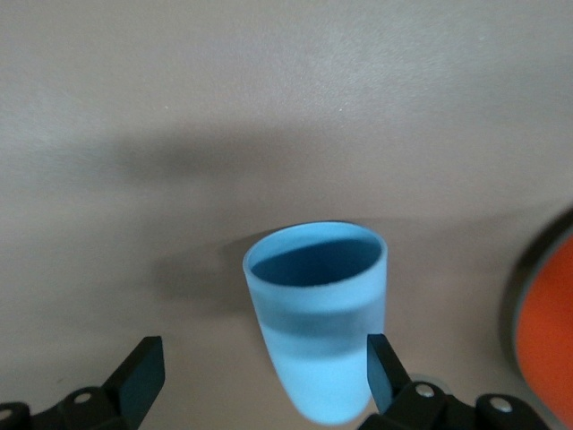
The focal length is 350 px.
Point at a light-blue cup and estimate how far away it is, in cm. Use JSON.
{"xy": [315, 275], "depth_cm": 22.8}
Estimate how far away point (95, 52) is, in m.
0.191
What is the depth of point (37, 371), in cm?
25.1
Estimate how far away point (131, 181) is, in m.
0.212
